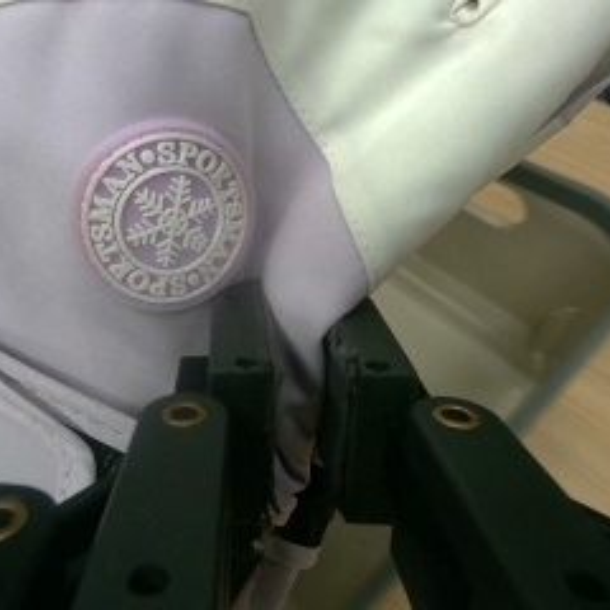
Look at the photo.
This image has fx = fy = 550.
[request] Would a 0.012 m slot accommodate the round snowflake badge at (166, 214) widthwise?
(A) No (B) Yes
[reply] A
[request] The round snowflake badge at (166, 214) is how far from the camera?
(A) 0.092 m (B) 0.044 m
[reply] A
